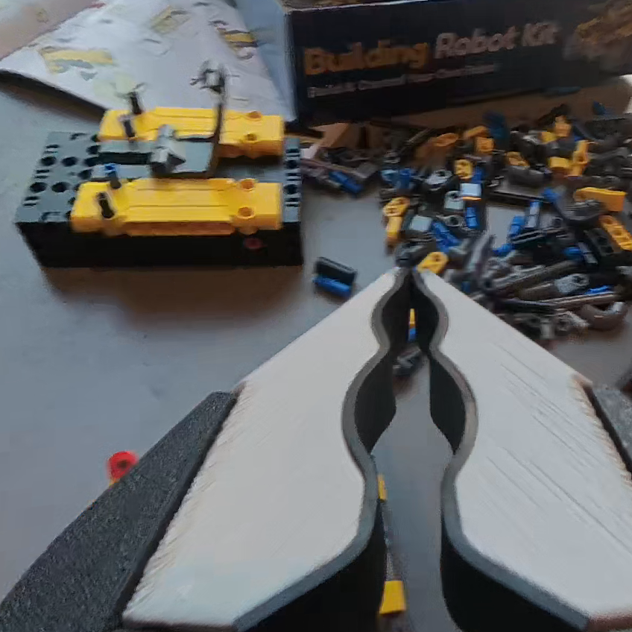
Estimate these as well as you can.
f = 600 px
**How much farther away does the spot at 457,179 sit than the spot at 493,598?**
21.8 cm.

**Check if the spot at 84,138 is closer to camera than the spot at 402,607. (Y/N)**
N.

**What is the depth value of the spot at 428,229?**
26.5 cm.

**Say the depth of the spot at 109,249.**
25.5 cm.

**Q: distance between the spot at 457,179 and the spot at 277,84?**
11.8 cm.

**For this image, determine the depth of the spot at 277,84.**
33.7 cm.

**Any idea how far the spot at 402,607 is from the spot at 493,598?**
10.9 cm.

